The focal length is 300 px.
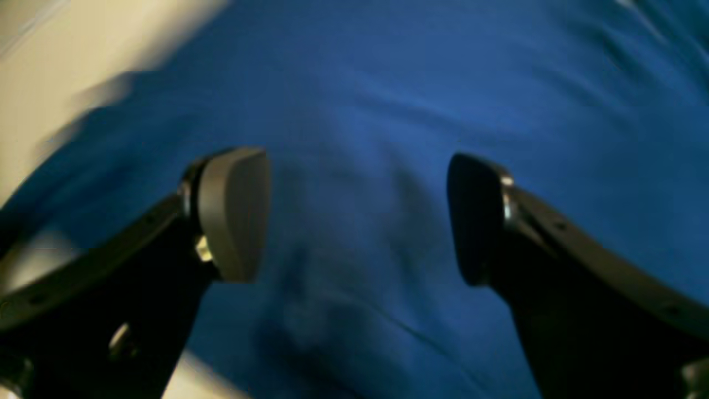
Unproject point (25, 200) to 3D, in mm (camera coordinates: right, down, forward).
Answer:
(-349, 1, 316)

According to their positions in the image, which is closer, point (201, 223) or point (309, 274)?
point (201, 223)

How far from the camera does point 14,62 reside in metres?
0.362

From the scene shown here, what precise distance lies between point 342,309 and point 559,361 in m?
0.201

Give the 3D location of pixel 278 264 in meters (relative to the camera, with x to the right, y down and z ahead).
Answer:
(-0.066, 0.055, 0.261)

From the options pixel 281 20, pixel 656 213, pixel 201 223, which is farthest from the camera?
pixel 281 20

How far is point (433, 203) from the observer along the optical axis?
0.251 meters

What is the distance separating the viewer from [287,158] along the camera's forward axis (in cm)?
27.9

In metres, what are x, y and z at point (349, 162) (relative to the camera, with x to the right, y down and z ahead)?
(-0.005, -0.034, 0.270)

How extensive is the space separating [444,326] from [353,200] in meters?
0.123

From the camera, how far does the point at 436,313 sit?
235 mm

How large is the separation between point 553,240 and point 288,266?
0.225m

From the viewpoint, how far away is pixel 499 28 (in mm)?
270

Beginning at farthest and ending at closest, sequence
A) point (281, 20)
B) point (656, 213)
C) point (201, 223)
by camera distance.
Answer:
point (281, 20), point (656, 213), point (201, 223)

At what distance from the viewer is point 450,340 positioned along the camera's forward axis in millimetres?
229

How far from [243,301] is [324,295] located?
0.071 meters

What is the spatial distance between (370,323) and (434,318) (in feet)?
0.164

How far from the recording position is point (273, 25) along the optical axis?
12.20 inches

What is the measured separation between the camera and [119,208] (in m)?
0.297

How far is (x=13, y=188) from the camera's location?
0.325m

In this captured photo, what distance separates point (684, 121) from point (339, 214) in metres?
0.280

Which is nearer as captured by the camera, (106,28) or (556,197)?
(556,197)
